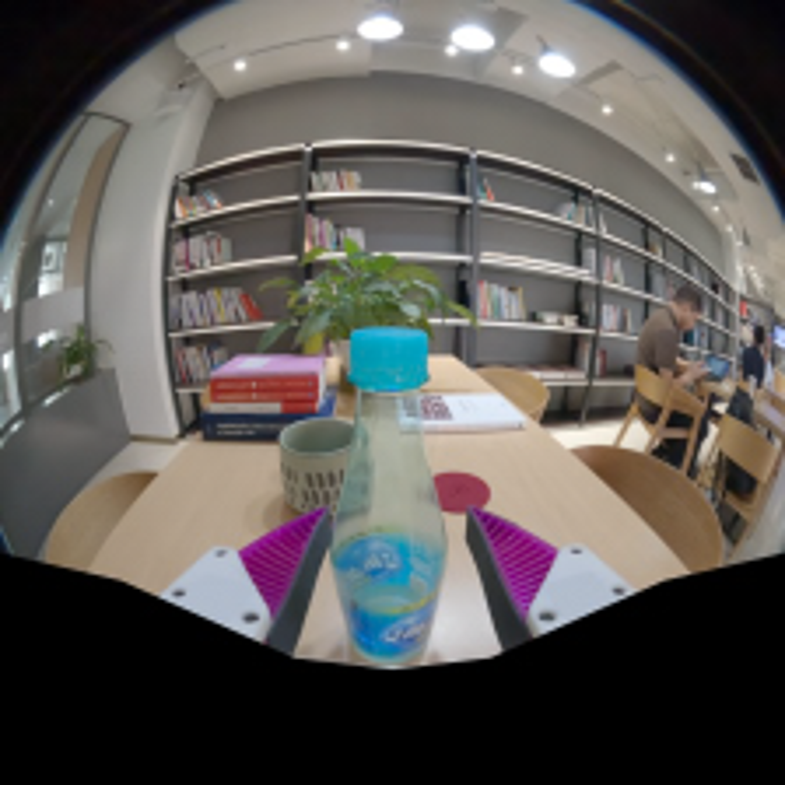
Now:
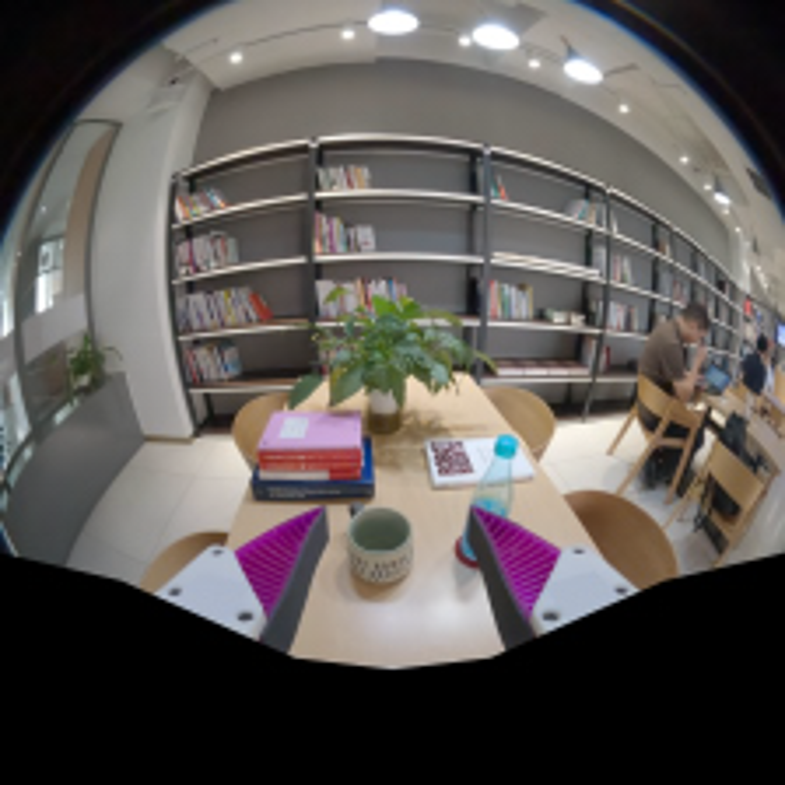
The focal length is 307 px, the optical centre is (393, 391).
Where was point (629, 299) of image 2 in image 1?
[622, 301]
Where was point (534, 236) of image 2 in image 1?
[523, 239]
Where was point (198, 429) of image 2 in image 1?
[183, 431]
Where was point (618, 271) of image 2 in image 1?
[610, 272]
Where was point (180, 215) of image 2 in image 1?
[179, 215]
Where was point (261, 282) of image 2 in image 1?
[252, 281]
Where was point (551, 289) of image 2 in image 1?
[542, 292]
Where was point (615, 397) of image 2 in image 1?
[612, 404]
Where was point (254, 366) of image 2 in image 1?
hidden
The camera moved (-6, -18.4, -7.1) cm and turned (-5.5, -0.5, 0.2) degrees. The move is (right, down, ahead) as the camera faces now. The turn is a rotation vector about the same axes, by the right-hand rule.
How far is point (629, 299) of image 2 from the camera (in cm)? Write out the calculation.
In image 1: (622, 301)
Lens distortion: too large to triangulate
Depth by eye ~ 218.9 cm
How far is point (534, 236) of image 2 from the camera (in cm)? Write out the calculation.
In image 1: (523, 239)
Lens distortion: too large to triangulate
Depth by eye ~ 196.8 cm
